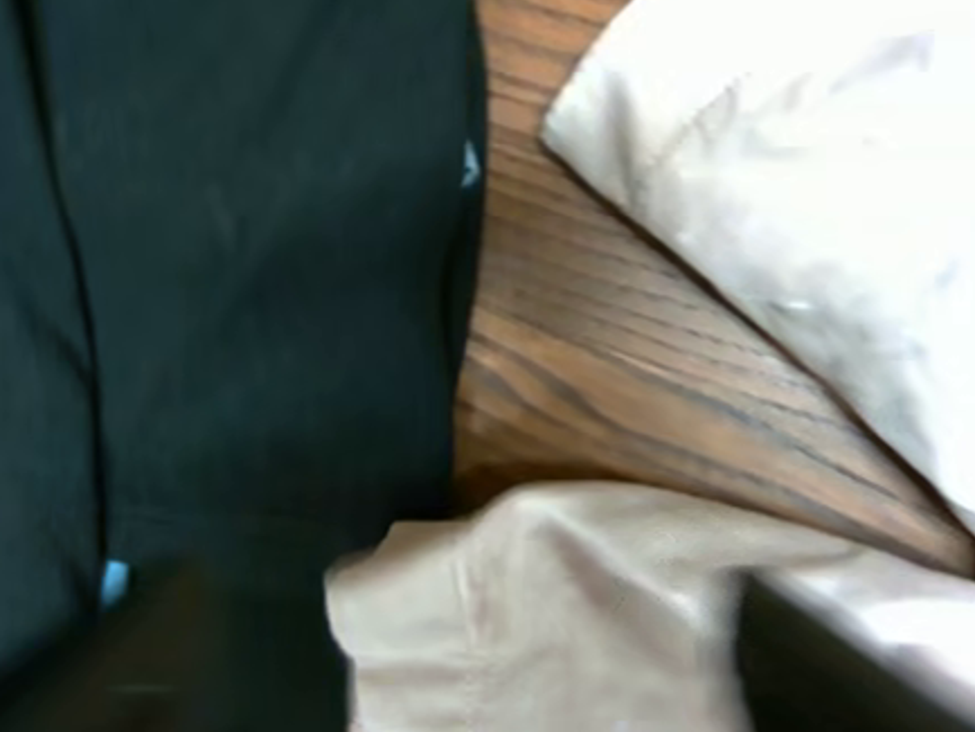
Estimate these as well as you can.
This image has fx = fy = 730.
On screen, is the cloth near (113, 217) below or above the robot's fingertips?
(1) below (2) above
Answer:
2
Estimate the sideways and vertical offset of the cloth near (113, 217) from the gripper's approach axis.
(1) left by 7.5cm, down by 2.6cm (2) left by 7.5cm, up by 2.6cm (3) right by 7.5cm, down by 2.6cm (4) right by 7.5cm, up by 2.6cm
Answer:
2
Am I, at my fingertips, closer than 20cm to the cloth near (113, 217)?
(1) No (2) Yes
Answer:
2
